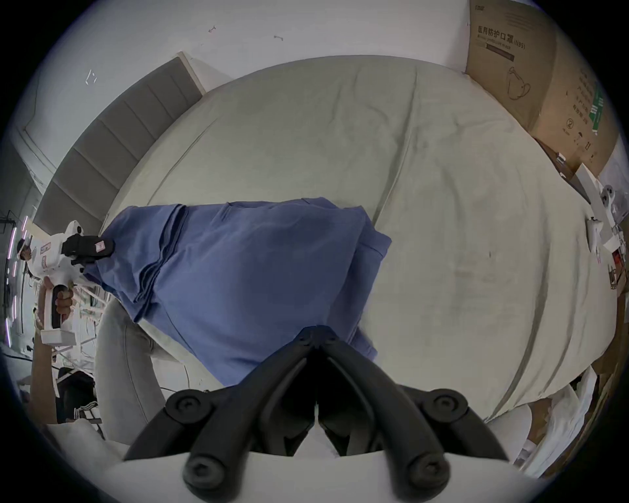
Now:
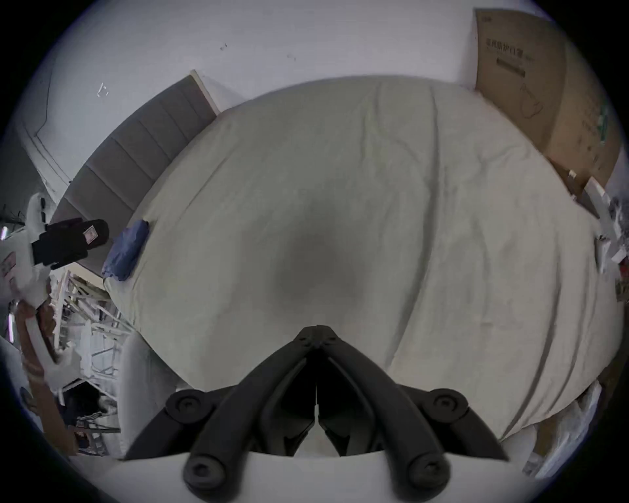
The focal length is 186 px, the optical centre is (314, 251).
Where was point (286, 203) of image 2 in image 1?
[255, 160]
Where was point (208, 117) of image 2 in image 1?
[193, 97]
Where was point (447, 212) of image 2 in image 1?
[415, 162]
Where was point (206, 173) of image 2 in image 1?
[187, 145]
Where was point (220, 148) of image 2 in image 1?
[202, 122]
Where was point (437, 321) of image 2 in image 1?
[403, 263]
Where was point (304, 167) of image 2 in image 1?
[276, 129]
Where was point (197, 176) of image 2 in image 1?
[178, 149]
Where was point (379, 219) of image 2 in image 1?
[342, 168]
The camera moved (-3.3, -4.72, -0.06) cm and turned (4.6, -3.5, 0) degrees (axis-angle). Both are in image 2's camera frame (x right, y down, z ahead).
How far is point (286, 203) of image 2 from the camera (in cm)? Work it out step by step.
Same point in image 1: (255, 160)
Lens distortion: too large to triangulate
Depth ≈ 27.4 cm
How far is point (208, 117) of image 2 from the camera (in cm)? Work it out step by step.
Same point in image 1: (193, 97)
Lens distortion: too large to triangulate
Depth ≈ 81.7 cm
